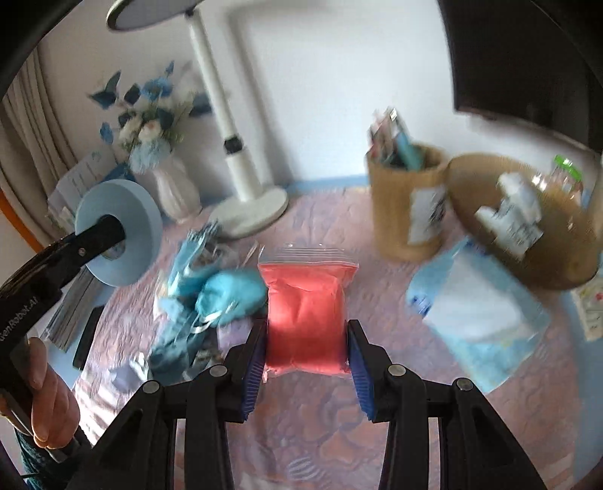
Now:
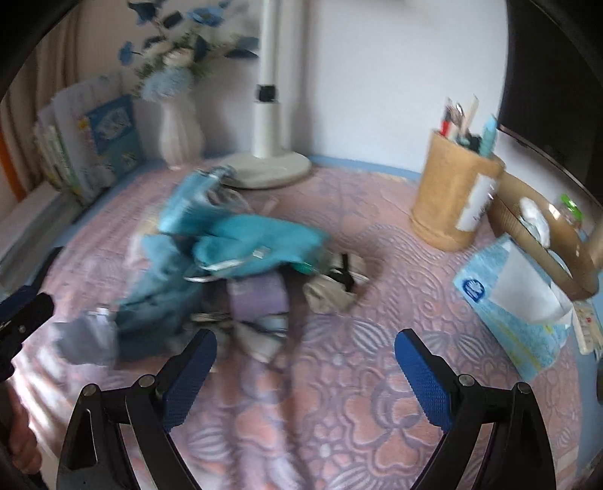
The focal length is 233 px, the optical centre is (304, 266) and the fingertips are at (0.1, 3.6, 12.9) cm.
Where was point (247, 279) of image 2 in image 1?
[228, 325]
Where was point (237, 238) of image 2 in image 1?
[219, 293]
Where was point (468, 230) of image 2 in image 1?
[422, 242]
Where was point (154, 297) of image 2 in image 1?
[174, 341]
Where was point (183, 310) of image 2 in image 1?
[191, 351]
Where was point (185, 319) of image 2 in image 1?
[194, 356]
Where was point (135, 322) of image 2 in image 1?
[164, 361]
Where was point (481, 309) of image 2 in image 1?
[430, 324]
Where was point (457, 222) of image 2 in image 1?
[408, 237]
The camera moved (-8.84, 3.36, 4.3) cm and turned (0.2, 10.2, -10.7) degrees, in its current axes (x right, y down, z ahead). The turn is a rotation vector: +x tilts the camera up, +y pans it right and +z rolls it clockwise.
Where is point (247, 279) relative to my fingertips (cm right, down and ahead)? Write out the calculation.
In image 1: (228, 325)
Lens distortion: too large to triangulate
Estimated depth ≈ 17.0 cm
Right of the camera ≈ -4.3 cm
Down from the camera ≈ 1.0 cm
Offset = (right, down, depth) - fingertips = (-4.3, 1.0, 17.0) - (0.1, 3.6, 12.9) = (-4.4, -2.6, 4.1) cm
Between the fingers? no
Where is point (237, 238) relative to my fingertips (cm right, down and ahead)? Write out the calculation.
In image 1: (219, 293)
Lens distortion: small
Corrected for the turn = (219, 293) rotated by (-0.2, -10.2, 10.7) degrees = (164, 274)
Disparity in x = 164 - 237 = -73 px
Pixels from centre = 164 - 304 = -140 px
Depth = (focal length × move right - pixels from centre × move ahead) / disparity = (233 × (-8.84) - (-140) × 4.3) / (-73) = (-2059.72 - (-602)) / (-73) = -1457.72 / (-73) = 20.0 cm
Right of the camera ≈ -5.9 cm
Down from the camera ≈ -2.5 cm
Offset = (right, down, depth) - fingertips = (-5.9, -2.5, 20.0) - (0.1, 3.6, 12.9) = (-6.0, -6.1, 7.1) cm
Between the fingers? no
